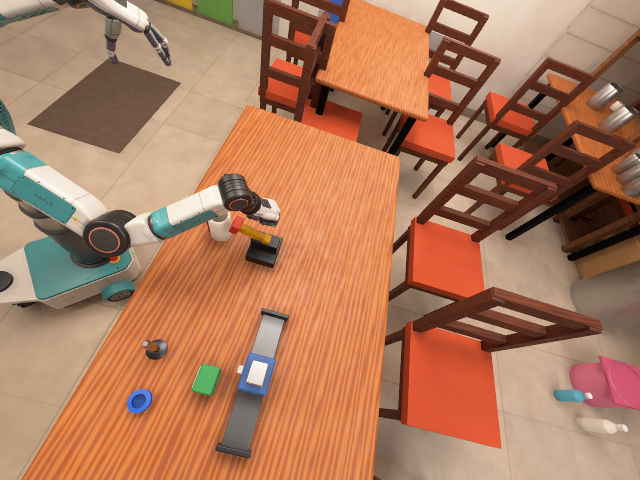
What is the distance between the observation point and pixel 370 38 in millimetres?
1921

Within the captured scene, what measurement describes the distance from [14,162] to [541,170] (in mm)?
2450

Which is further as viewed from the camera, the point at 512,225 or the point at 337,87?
the point at 512,225

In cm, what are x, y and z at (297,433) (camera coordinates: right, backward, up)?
(-6.0, -74.1, -51.9)

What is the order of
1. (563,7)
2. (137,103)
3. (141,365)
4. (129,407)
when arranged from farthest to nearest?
(563,7), (137,103), (141,365), (129,407)

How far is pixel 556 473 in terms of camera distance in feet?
5.10

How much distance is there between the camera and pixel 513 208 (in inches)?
51.78

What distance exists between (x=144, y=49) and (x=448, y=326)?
3.20 metres

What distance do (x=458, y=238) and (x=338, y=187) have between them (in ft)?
2.68

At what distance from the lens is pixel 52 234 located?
1.06 meters

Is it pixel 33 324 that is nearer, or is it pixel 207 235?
pixel 207 235

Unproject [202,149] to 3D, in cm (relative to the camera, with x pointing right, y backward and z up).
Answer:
(-88.1, -206.9, 67.8)

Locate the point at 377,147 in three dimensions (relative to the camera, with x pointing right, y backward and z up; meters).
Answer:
(0.530, -2.544, 0.853)

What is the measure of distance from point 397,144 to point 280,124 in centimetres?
90.2

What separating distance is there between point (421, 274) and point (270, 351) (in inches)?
34.78

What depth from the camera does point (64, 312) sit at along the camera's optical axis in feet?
4.54

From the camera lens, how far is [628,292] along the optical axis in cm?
186.6

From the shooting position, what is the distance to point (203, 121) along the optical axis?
2.20 m

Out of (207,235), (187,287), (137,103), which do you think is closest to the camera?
(187,287)

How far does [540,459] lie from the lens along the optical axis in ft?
5.15

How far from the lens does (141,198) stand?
1769mm

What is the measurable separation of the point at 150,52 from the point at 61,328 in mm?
2380

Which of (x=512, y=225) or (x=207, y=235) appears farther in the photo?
(x=512, y=225)
